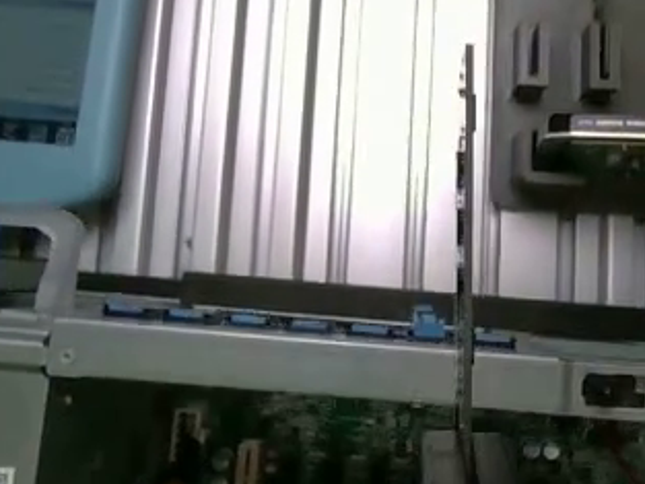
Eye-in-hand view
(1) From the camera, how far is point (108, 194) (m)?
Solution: 0.433 m
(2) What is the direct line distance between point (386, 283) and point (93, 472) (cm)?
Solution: 16.9 cm
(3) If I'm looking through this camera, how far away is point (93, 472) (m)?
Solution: 0.314 m
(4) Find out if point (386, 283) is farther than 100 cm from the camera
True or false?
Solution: false
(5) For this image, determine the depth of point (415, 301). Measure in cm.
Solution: 40.9 cm
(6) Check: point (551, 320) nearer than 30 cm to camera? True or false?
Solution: false
